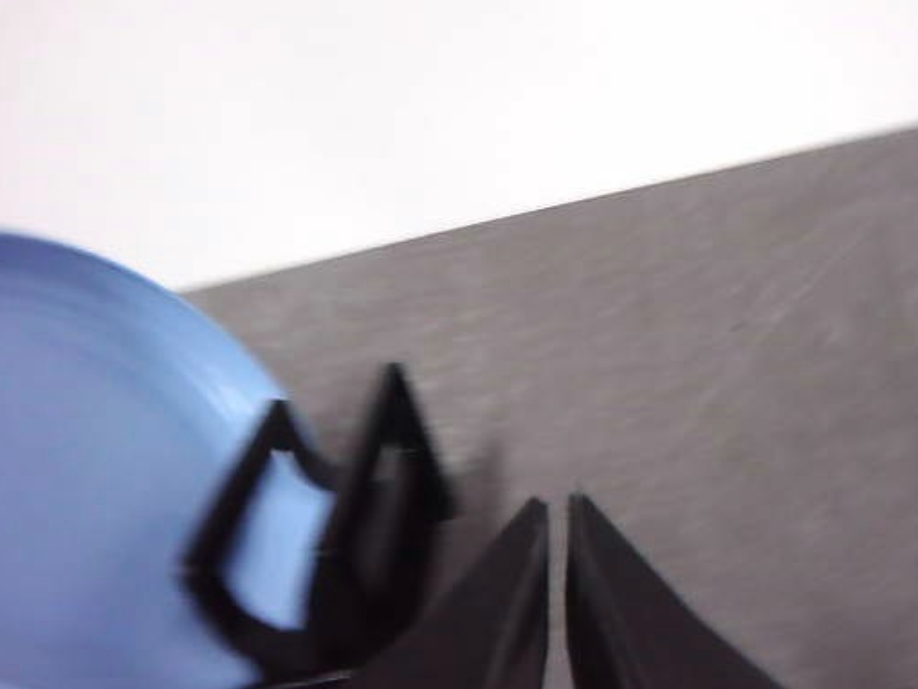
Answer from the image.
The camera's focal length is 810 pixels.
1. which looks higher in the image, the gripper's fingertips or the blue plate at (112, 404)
The blue plate at (112, 404) is higher in the image.
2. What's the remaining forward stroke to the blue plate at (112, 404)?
Looks like 19.7 centimeters.
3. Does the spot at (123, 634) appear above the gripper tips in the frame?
No.
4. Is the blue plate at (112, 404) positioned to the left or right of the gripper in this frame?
I'm going with left.
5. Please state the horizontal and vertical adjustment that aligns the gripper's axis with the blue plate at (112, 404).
The gripper should go 18.1 centimeters left and 7.8 centimeters down.
